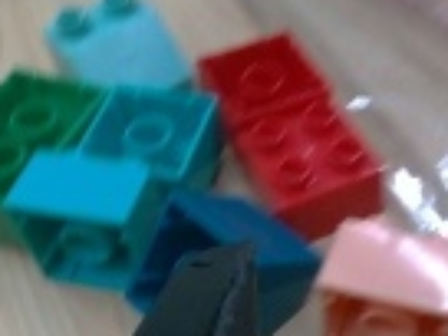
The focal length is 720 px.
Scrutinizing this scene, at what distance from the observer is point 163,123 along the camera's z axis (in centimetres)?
21.1

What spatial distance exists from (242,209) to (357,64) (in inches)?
3.51

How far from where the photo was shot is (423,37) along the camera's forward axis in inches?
10.11

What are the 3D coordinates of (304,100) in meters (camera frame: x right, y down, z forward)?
(0.024, -0.019, 0.209)

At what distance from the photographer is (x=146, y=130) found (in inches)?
8.39

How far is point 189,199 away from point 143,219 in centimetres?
1.3

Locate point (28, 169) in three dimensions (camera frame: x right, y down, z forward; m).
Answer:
(-0.047, 0.001, 0.189)

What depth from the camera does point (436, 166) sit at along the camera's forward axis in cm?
21.3

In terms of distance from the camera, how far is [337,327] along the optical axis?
0.554 feet

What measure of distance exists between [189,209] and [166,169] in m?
0.034

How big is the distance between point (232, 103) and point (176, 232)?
0.052 m

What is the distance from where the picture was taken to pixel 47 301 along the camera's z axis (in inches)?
7.86

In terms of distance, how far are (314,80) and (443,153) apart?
4.6 centimetres

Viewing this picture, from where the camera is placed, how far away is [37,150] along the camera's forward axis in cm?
21.4

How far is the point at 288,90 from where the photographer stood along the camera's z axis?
0.218 meters

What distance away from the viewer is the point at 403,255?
0.508 ft

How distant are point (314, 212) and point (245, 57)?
2.38 inches

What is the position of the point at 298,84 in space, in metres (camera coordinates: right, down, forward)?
(0.023, -0.025, 0.220)
